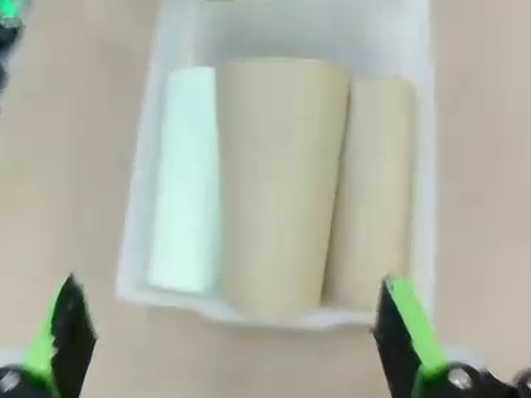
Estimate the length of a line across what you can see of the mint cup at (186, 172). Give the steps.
True span: about 15.6 cm
Edge pixels: (183, 293), (190, 69)
Span in pixels = sqrt((190 - 183)^2 + (293 - 69)^2) = 224 px
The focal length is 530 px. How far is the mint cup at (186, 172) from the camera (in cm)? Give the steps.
Distance from the camera = focal length * true span / span in pixels = 530 * 15.6 / 224 = 36.9 cm
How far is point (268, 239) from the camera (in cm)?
30.6
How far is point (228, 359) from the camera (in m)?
0.390
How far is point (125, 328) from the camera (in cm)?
41.1
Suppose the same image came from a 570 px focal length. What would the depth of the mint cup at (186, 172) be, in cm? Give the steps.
Distance from the camera = focal length * true span / span in pixels = 570 * 15.6 / 224 = 39.7 cm
